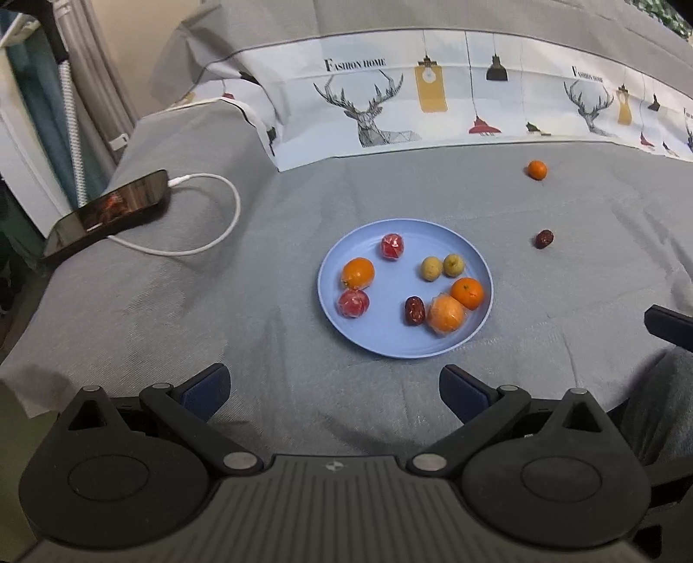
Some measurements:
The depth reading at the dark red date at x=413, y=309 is 33.2 centimetres.
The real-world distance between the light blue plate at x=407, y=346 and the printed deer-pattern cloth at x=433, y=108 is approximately 54.3 centimetres.
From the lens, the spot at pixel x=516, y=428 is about 7.8 centimetres away.
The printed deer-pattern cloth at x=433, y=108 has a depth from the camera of 59.7 centimetres.
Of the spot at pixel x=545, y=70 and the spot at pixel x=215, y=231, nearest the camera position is the spot at pixel x=215, y=231.
